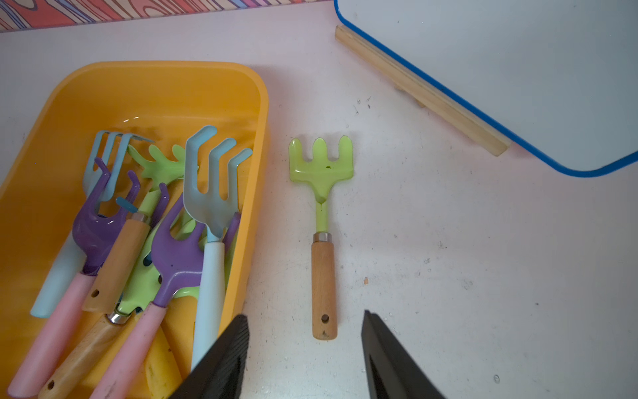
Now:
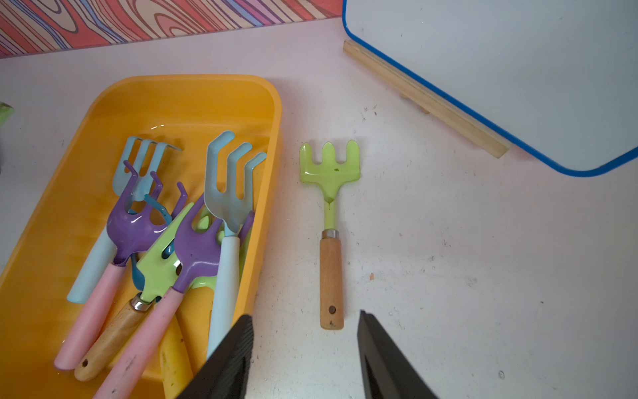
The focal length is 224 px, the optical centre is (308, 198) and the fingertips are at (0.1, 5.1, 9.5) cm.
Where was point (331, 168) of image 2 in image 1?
[323, 165]
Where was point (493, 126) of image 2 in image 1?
[493, 123]
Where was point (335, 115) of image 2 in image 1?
[326, 107]
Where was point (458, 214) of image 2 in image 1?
[454, 214]
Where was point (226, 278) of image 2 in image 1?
[210, 288]
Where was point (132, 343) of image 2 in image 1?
[110, 365]
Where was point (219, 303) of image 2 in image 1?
[203, 314]
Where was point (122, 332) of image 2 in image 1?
[96, 347]
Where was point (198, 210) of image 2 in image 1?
[176, 215]
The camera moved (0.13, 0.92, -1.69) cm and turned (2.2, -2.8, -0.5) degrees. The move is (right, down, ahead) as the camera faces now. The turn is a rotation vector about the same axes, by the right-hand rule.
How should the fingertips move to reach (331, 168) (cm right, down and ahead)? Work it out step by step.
In image 1: (323, 165)
Lens distortion: small
Without the rotation = (323, 165) rotated by (-2.2, 2.8, 0.5) degrees = (334, 174)
Shift in y = 174 - 168 = 6 px, too small to triangulate
Depth by eye ≈ 26.7 cm
Right of the camera ≈ 2.8 cm
Down from the camera ≈ -3.4 cm
Offset = (right, down, depth) - fingertips = (2.8, -3.4, 26.7) - (0.1, 5.1, 9.5) = (2.7, -8.5, 17.2) cm
Between the fingers? no
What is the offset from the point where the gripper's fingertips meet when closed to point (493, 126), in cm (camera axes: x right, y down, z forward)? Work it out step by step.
In image 1: (493, 123)
Lens distortion: small
Without the rotation = (493, 123) rotated by (-2.2, 2.8, 0.5) degrees = (510, 131)
Shift in x = 510 - 493 = 17 px
Pixels from centre = 510 - 308 = 202 px
Depth = (focal length · move right - pixels from centre · move ahead) / shift = (224 · 0.13 - 202 · (-1.69)) / 17 = (29.12 - (-341.38)) / 17 = 370.5 / 17 = 21.8 cm
Right of the camera ≈ 18.1 cm
Down from the camera ≈ -6.6 cm
Offset = (right, down, depth) - fingertips = (18.1, -6.6, 21.8) - (0.1, 5.1, 9.5) = (18.0, -11.7, 12.3) cm
Between the fingers? no
